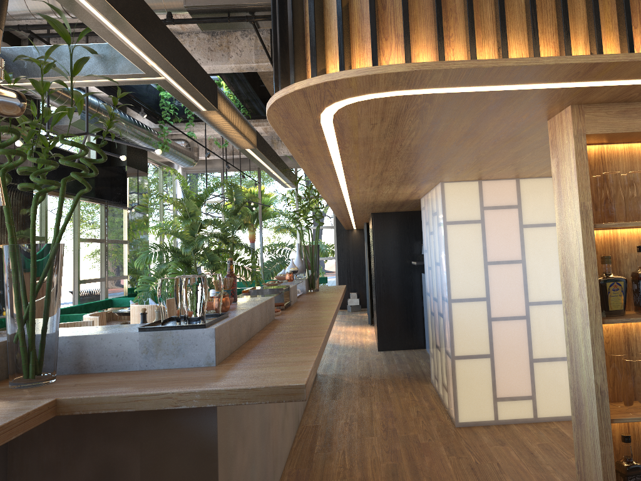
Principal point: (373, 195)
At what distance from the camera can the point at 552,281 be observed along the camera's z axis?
4.69 meters

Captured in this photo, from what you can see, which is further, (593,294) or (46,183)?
(593,294)

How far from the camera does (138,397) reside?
1.84m

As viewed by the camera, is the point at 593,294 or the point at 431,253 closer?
the point at 593,294

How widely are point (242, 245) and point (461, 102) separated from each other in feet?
31.1

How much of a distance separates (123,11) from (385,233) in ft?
21.5

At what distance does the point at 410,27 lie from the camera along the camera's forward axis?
1827 millimetres

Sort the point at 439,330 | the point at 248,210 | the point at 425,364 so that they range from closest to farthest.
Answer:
1. the point at 439,330
2. the point at 425,364
3. the point at 248,210

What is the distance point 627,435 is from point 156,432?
1.89 m

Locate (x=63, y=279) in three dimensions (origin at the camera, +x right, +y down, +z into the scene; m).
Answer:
(-4.91, 1.32, 8.81)

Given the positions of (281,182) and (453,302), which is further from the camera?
(281,182)

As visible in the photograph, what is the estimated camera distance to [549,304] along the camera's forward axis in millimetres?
4666

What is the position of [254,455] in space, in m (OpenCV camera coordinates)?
(-0.62, 1.35, 2.90)

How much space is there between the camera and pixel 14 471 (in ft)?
7.17

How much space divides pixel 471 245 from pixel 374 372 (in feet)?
9.10

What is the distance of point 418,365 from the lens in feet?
23.0

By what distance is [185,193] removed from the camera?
36.7ft

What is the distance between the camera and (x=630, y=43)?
1.77 m

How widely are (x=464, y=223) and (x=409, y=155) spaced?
1.60 meters

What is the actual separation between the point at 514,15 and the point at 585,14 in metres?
0.24

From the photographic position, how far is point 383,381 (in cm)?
625

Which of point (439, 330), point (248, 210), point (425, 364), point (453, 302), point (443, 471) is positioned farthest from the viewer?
point (248, 210)

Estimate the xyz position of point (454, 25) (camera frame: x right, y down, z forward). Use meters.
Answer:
(0.27, -0.56, 1.83)
